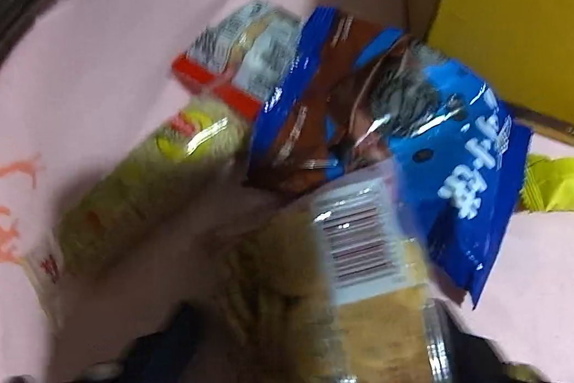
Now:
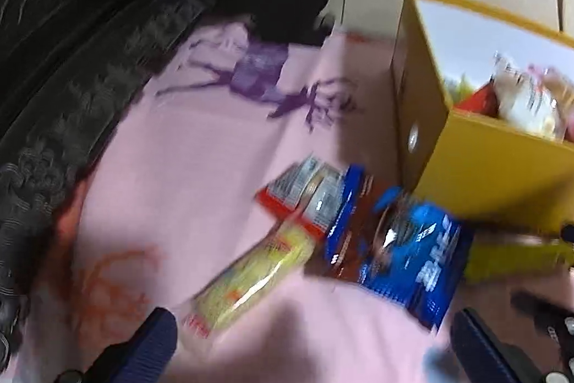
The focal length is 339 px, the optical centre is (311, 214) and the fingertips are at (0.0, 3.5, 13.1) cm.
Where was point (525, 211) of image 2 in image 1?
out of view
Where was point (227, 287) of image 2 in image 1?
[86, 206]
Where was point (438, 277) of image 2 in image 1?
[481, 196]
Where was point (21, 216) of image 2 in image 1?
out of view
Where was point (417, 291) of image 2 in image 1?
[442, 218]
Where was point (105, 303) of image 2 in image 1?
out of view
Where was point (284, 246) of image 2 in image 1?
[183, 129]
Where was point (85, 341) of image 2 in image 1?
out of view
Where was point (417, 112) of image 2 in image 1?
out of view
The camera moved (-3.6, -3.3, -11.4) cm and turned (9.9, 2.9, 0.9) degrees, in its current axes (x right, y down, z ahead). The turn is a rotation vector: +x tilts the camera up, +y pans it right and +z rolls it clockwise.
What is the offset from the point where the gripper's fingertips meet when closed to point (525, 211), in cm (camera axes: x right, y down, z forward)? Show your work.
In image 1: out of view, so can't triangulate
Depth by eye ≈ 23.9 cm
Right of the camera ≈ 17.6 cm
Down from the camera ≈ -0.2 cm
Offset = (right, down, depth) - fingertips = (17.6, -0.2, 23.9) - (0.0, 3.5, 13.1) = (17.6, -3.7, 10.8) cm
Between the fingers? no
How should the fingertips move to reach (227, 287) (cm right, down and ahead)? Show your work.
In image 1: (86, 206)
Lens distortion: too large to triangulate
Depth by eye ≈ 21.9 cm
Right of the camera ≈ -5.6 cm
Down from the camera ≈ 4.9 cm
Offset = (right, down, depth) - fingertips = (-5.6, 4.9, 21.9) - (0.0, 3.5, 13.1) = (-5.6, 1.4, 8.8) cm
Between the fingers? no
